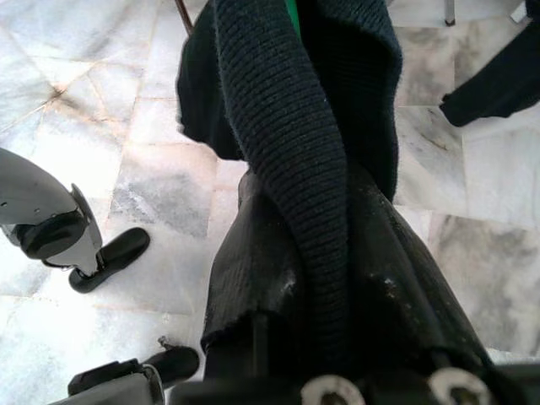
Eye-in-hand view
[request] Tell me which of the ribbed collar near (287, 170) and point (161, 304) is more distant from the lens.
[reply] Point (161, 304)
